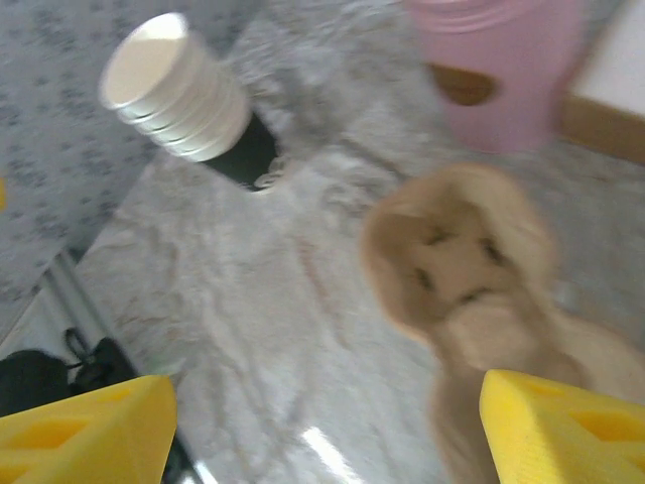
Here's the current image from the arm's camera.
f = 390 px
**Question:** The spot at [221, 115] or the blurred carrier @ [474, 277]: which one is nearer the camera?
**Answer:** the blurred carrier @ [474, 277]

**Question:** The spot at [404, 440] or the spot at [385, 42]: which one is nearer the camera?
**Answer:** the spot at [404, 440]

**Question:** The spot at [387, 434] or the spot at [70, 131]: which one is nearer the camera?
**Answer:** the spot at [387, 434]

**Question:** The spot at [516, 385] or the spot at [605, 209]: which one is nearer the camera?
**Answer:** the spot at [516, 385]

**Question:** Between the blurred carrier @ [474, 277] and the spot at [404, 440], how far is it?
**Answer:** 13.1 centimetres

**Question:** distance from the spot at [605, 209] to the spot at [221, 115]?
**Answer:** 30.3 centimetres

